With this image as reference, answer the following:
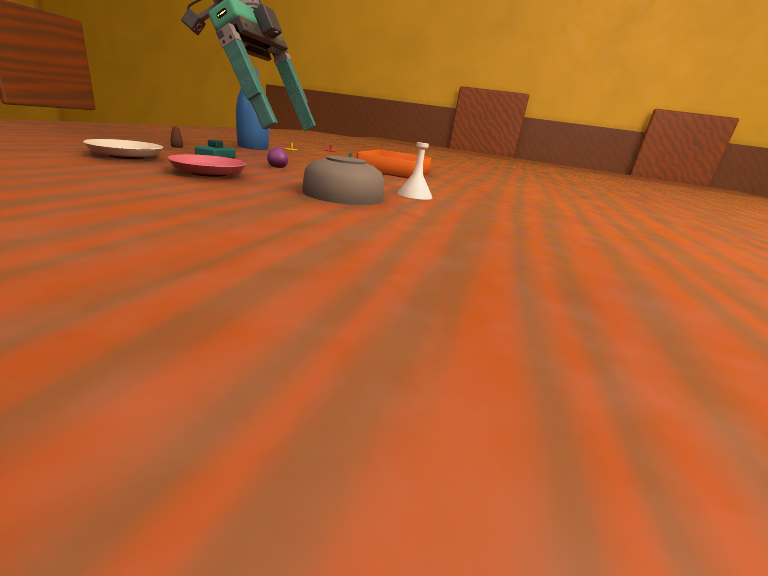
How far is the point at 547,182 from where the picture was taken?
1074 mm

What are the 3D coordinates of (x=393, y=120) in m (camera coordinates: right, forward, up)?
(0.067, 2.666, 1.184)

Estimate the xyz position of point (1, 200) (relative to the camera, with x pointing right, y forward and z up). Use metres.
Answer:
(-0.314, 0.310, 0.072)

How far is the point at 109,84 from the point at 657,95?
4.090m

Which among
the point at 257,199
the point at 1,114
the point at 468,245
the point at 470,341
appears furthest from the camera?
the point at 1,114

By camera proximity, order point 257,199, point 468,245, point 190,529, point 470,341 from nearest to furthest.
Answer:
point 190,529
point 470,341
point 468,245
point 257,199

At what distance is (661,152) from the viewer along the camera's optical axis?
2.275 meters

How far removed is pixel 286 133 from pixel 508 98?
1536 mm

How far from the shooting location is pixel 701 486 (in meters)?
0.128

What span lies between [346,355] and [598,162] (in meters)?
2.779

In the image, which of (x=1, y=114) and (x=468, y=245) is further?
(x=1, y=114)

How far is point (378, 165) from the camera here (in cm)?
76.6

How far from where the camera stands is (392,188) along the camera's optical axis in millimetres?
623

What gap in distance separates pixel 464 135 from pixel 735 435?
8.671ft

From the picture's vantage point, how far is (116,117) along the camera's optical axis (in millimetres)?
3280

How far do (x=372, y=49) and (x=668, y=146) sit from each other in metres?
1.961

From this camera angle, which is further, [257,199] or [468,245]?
[257,199]

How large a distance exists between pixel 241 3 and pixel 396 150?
0.992 m

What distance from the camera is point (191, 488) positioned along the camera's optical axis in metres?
0.104

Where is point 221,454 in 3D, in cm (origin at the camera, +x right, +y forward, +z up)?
(-5.0, 11.5, -5.1)

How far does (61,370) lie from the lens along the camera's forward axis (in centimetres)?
14.0

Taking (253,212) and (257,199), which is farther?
(257,199)

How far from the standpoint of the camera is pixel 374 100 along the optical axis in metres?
2.652
